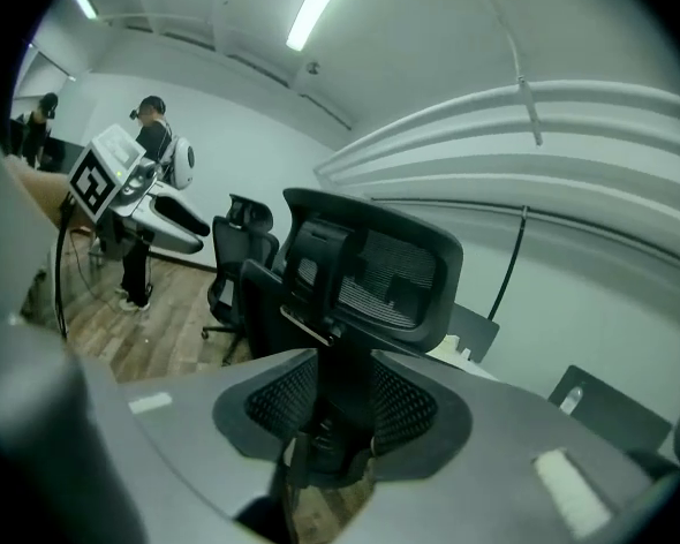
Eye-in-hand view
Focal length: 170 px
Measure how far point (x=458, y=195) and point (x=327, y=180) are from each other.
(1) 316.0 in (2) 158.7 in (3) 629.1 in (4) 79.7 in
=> (4) 79.7 in
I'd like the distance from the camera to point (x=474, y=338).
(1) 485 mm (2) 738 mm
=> (2) 738 mm
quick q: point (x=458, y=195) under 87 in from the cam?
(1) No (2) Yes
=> (2) Yes
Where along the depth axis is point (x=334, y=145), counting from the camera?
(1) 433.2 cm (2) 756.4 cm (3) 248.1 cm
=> (3) 248.1 cm
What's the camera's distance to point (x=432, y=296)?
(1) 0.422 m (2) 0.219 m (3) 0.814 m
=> (2) 0.219 m
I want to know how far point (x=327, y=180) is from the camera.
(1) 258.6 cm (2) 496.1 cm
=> (1) 258.6 cm
